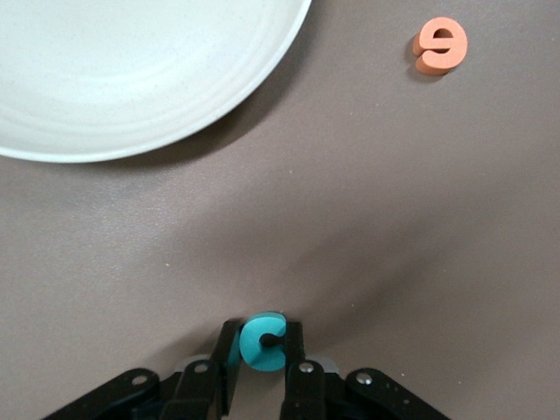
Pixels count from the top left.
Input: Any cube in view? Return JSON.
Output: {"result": false}
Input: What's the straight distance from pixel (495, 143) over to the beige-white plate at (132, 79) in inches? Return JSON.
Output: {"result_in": 7.2}
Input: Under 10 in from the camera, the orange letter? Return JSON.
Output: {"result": true}
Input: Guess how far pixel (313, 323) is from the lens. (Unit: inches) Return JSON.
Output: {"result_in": 6.5}
